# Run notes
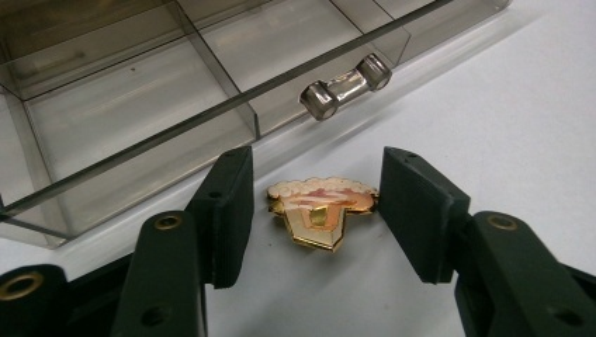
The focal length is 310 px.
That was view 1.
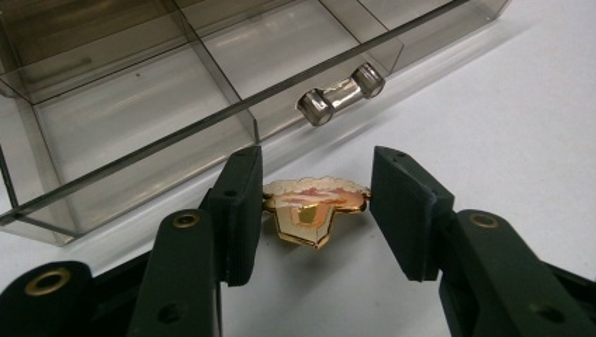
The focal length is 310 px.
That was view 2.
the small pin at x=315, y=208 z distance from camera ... 88 mm.
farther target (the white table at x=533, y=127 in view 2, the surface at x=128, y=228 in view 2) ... The white table at x=533, y=127 in view 2.
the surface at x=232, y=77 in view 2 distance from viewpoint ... 139 mm.
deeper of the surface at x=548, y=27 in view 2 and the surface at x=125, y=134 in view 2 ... The surface at x=548, y=27 in view 2.
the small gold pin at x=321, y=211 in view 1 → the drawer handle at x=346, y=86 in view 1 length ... 50 mm.
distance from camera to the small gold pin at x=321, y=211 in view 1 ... 91 mm.
